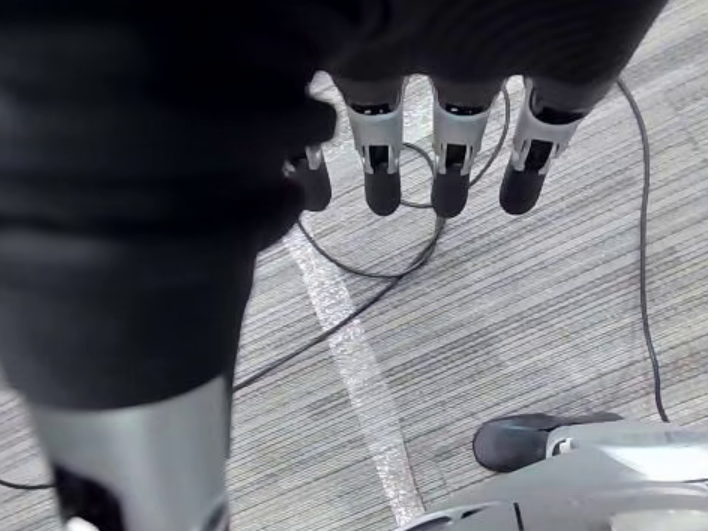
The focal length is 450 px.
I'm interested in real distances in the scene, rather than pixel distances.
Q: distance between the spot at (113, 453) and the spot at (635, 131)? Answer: It's about 72.1 centimeters.
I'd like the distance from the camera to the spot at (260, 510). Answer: Roughly 64.2 centimeters from the viewpoint.
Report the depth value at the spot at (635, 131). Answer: Approximately 61.2 centimeters.
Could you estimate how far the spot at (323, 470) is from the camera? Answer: It's about 62.8 centimeters away.
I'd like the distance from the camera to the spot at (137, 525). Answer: 7.2 centimeters, roughly.
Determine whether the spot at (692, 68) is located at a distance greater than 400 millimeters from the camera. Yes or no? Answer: yes
